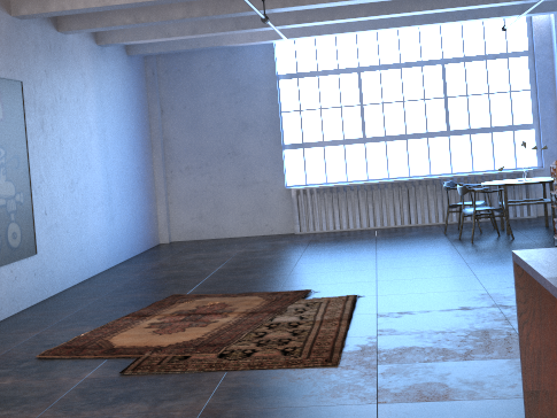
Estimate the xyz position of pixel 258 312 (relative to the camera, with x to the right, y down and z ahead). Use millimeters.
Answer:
(-195, 1012, 9978)

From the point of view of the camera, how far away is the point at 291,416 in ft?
20.5

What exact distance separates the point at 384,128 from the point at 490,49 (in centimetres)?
237

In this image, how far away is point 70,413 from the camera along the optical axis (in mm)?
6647

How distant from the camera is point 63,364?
8.30m

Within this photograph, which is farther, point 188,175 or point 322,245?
point 188,175

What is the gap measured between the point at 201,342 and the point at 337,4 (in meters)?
6.34

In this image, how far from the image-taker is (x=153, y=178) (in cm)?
1903

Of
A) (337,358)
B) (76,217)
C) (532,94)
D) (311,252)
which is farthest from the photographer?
(532,94)

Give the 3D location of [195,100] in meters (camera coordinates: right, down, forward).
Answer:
(-1.58, -2.06, 19.20)

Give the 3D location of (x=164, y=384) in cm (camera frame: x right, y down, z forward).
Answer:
(-82, 126, 734)

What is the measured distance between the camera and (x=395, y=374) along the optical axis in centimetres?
714

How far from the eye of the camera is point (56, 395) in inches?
284

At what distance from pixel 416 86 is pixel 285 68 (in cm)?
244

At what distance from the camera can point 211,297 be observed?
11277 mm

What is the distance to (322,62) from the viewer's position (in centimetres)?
1905

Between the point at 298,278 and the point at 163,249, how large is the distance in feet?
18.7

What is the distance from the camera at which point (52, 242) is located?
1287 centimetres

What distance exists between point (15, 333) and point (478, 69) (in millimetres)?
11420

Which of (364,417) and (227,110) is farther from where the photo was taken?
(227,110)

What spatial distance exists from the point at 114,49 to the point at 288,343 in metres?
9.60

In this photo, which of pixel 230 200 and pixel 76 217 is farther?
pixel 230 200

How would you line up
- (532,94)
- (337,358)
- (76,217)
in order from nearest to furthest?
(337,358) → (76,217) → (532,94)
